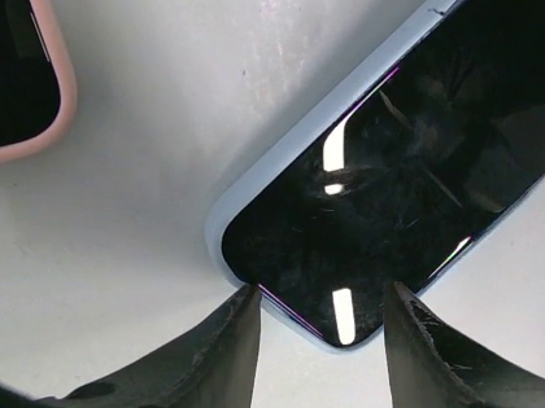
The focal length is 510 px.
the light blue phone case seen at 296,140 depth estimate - 0.144 m
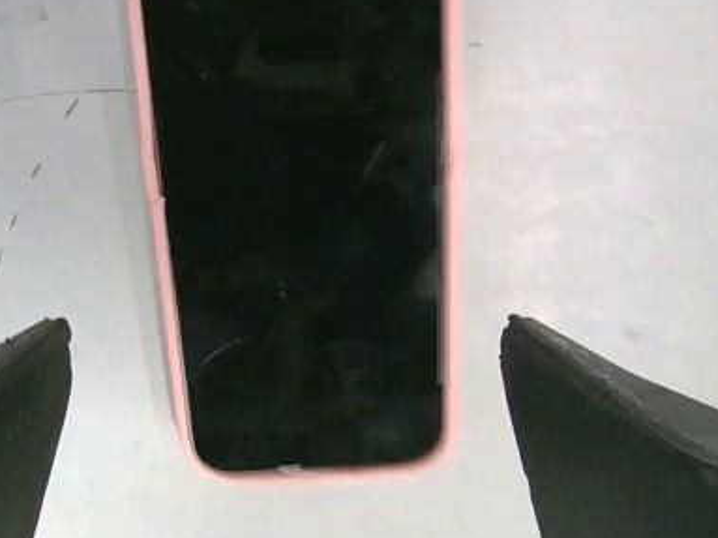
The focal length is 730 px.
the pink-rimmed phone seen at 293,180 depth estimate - 0.176 m
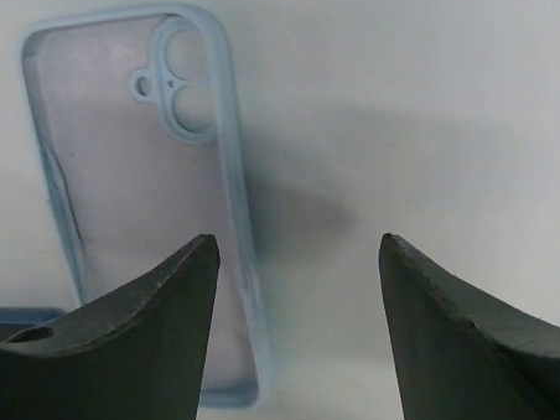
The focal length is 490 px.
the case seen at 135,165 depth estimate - 0.187 m
